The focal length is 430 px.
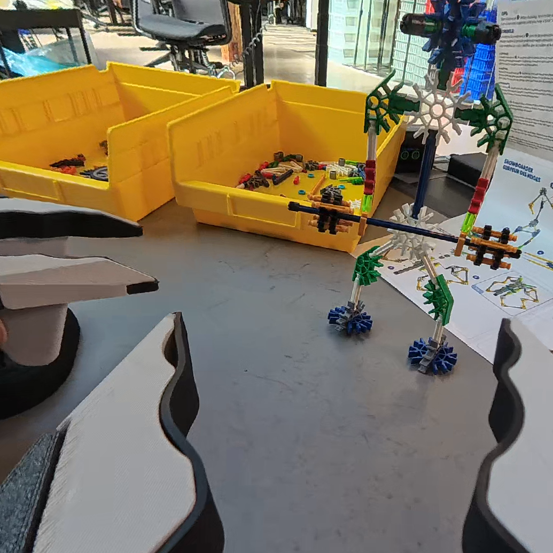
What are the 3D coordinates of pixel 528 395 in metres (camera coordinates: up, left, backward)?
(-0.027, -0.056, -0.085)

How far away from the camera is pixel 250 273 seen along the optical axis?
17.35 inches

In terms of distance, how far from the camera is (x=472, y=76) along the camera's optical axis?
468.8 centimetres

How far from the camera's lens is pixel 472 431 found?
0.856 ft

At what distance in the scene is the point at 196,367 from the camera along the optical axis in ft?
1.070

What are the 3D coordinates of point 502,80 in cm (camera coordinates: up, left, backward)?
(20.4, -25.2, -48.6)

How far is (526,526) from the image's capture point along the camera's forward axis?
2.22 inches

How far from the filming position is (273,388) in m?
0.303

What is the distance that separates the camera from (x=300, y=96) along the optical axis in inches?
27.31

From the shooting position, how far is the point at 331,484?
9.19 inches

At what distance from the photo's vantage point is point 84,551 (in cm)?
6.3
